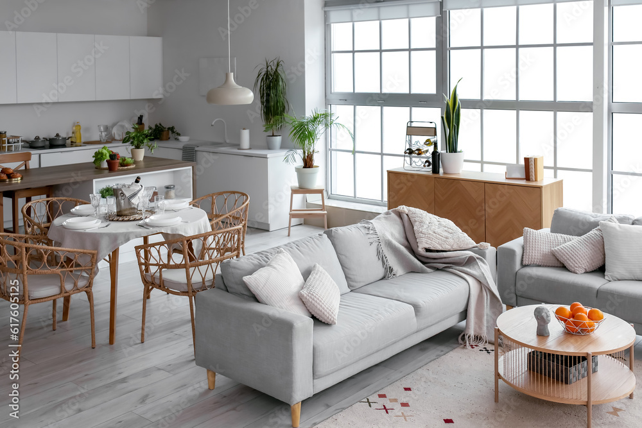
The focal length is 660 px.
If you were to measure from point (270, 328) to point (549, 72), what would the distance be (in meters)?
4.23

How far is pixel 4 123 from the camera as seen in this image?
8203mm

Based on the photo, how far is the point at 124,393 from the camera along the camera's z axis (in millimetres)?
3768

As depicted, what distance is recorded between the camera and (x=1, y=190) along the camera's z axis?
562 cm

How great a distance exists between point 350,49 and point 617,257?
4.38 meters

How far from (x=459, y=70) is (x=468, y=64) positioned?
115mm

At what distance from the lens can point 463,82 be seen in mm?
6859

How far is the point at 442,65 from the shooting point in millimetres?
6957

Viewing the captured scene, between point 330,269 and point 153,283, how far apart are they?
122 cm

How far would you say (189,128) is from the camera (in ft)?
30.2

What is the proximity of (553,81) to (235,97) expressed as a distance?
3.03 m

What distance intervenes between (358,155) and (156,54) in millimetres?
3460

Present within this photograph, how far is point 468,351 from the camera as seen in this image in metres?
4.30

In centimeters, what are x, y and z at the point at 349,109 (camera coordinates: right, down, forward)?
(34, -125, 789)

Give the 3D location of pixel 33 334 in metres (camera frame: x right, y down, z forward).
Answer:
(-2.04, 0.86, 4.68)

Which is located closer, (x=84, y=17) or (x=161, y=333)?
(x=161, y=333)

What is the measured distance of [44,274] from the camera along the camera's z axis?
4.45 metres

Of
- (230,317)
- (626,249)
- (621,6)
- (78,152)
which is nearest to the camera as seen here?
(230,317)

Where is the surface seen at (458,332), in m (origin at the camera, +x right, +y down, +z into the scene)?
(0.97, 0.84, 4.66)

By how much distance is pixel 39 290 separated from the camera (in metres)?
4.21

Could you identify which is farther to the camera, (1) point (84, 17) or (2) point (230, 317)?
(1) point (84, 17)

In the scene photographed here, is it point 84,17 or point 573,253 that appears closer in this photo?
point 573,253

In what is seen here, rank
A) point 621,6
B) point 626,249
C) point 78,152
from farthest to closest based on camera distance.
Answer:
point 78,152 → point 621,6 → point 626,249
